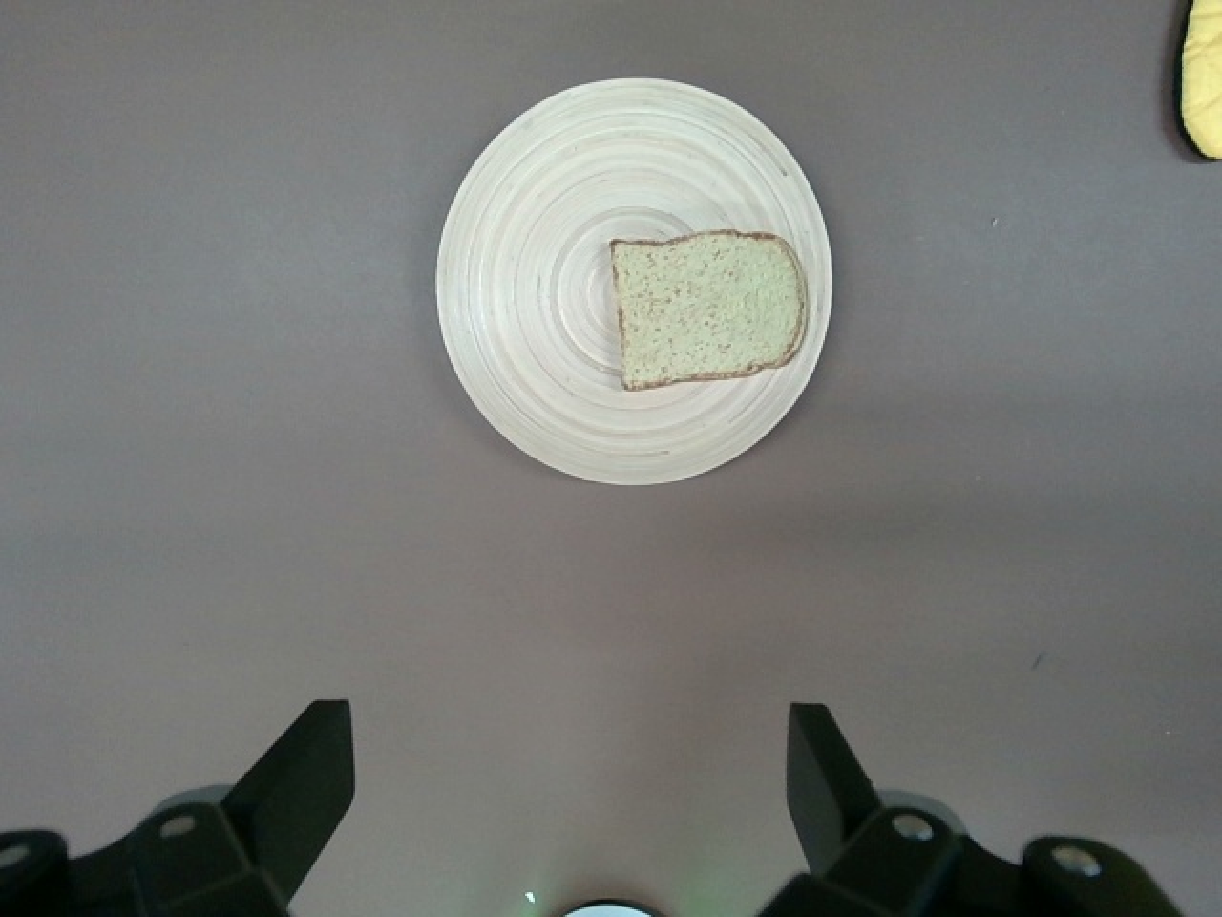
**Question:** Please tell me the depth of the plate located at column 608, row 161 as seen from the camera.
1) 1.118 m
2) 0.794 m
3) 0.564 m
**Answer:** 3)

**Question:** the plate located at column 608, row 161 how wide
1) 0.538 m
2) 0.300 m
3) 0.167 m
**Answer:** 2)

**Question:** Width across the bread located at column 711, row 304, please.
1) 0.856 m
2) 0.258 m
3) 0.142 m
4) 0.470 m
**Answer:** 3)

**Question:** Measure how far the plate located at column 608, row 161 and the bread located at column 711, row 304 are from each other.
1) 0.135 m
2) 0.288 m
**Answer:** 1)

